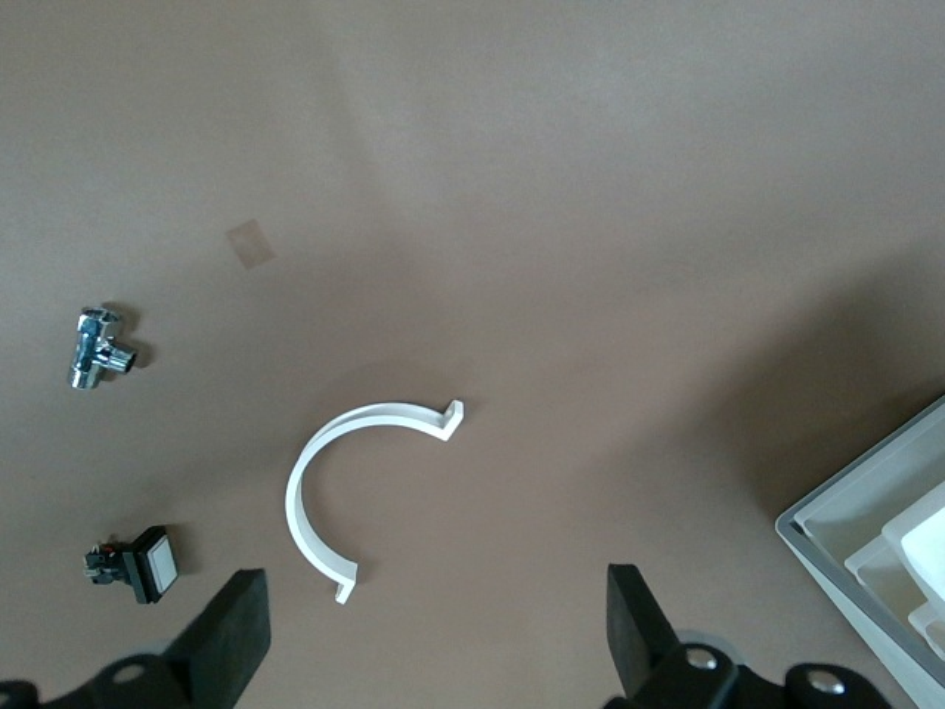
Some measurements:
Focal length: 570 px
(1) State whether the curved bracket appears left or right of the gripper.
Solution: left
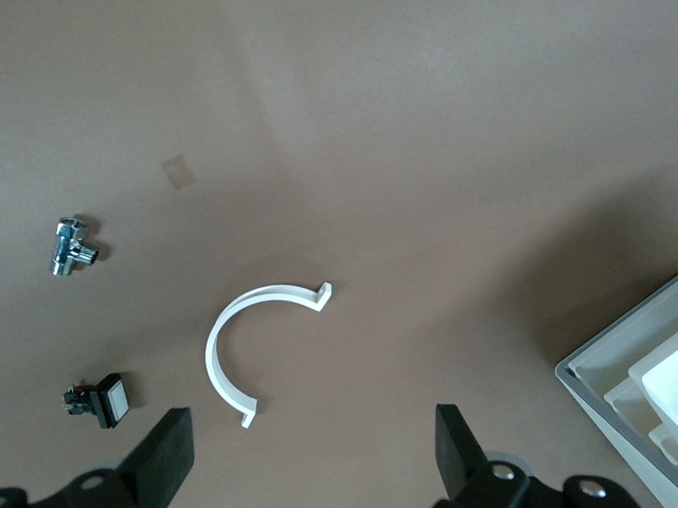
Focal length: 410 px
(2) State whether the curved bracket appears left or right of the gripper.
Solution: left
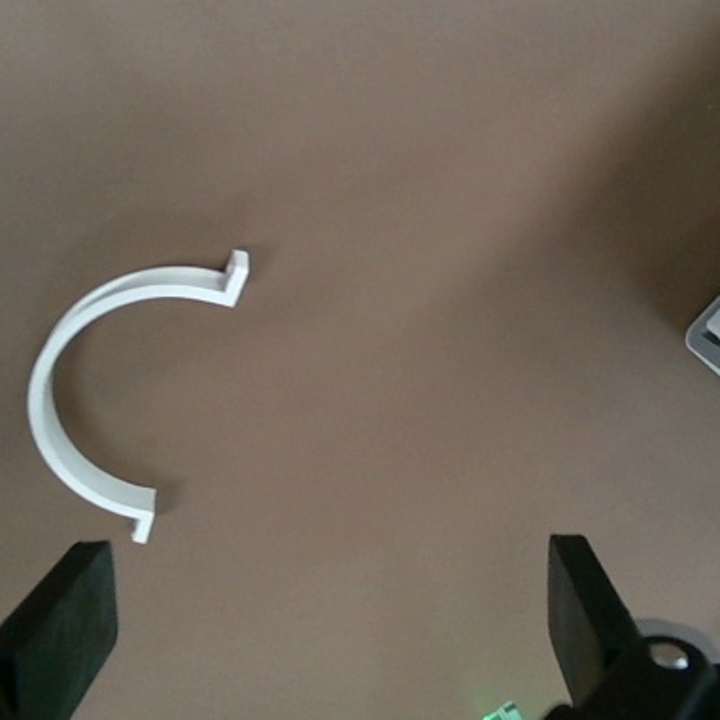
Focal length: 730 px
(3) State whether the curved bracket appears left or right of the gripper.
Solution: left
